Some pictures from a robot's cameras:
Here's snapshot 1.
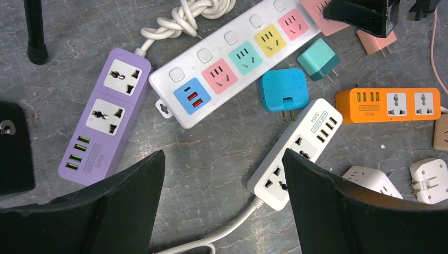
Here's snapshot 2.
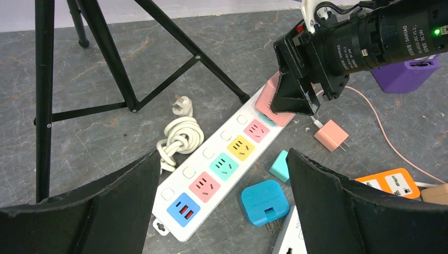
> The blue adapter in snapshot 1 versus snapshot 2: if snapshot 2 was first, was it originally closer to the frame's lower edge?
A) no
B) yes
B)
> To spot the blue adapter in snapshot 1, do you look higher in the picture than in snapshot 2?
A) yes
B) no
A)
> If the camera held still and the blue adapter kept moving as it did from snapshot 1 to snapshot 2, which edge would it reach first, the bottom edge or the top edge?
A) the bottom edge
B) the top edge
A)
